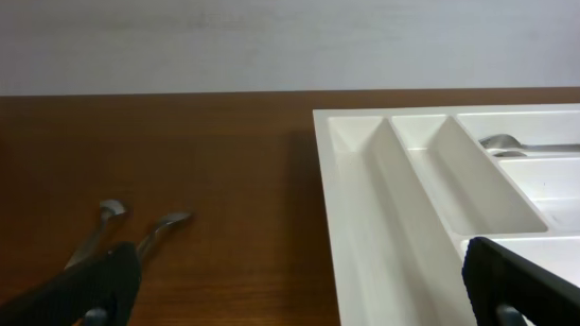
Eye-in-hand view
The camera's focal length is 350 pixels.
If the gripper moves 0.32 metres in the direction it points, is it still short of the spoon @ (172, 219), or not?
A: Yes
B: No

B

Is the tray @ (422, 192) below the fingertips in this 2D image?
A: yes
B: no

B

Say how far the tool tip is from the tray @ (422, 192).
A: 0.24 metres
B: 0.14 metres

A

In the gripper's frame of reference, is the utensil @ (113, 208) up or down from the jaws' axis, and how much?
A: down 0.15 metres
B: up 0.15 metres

A

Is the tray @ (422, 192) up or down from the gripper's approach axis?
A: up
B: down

B

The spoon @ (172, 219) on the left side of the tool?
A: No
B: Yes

B

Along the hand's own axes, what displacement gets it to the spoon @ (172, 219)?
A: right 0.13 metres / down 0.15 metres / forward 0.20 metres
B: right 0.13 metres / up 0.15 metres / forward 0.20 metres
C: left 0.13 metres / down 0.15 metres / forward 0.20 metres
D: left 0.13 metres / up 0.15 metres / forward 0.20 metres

C

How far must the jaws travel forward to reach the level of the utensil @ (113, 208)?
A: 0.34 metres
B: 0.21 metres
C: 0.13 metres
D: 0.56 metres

B

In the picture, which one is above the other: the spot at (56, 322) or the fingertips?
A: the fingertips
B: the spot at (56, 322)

A

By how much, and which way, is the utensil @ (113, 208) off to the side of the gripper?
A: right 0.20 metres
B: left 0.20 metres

B

